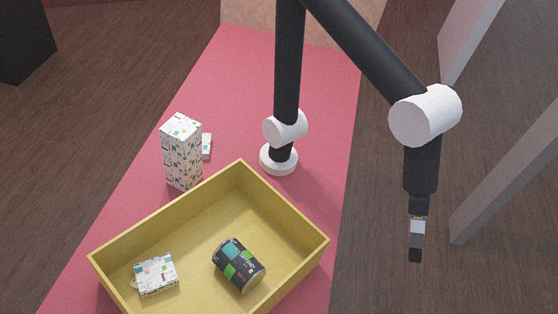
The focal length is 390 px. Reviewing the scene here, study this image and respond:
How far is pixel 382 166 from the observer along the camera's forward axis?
2370 mm

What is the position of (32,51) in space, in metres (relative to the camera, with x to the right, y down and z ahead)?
(-1.539, -0.659, 2.419)

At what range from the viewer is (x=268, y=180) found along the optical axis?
108.7 centimetres

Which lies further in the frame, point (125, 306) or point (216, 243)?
point (216, 243)

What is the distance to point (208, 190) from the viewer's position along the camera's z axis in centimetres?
94.2

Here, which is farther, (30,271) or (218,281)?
(30,271)

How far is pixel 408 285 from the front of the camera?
6.195 ft

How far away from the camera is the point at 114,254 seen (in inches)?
32.11

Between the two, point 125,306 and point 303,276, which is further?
point 303,276

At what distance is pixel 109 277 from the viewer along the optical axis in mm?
850

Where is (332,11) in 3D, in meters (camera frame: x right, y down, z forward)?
(0.096, -0.263, 0.701)

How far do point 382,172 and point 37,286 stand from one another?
1.85 m

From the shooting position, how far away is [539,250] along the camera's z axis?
2.13 m

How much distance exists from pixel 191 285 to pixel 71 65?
88.77 inches

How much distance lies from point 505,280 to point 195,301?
178.8 centimetres

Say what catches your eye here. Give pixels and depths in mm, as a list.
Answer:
- box (182, 151): 896 mm
- can (238, 265): 834 mm

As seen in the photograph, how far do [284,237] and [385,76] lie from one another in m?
0.49

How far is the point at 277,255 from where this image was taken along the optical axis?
939mm
